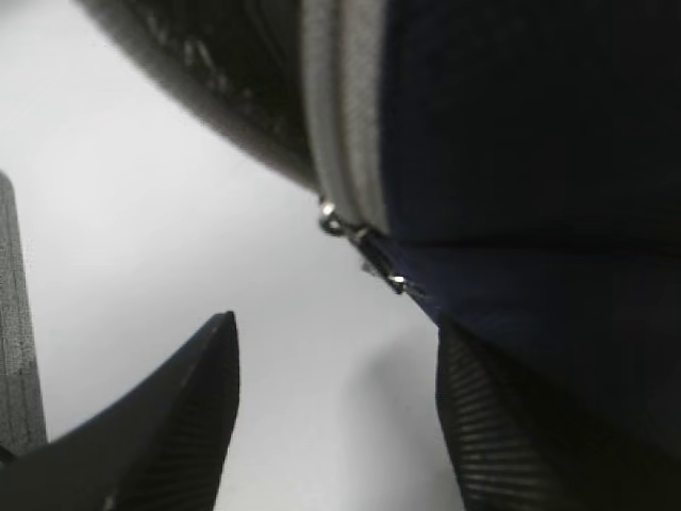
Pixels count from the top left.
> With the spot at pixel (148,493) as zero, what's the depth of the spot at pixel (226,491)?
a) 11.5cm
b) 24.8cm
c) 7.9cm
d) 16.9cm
a) 11.5cm
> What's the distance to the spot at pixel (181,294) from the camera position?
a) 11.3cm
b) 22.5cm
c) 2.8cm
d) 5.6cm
b) 22.5cm
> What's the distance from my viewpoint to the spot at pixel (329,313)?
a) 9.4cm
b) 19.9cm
b) 19.9cm
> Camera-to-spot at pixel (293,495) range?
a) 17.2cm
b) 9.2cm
a) 17.2cm
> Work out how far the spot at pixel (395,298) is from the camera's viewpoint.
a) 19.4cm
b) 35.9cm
a) 19.4cm
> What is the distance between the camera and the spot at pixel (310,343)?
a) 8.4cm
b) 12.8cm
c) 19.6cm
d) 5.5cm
c) 19.6cm
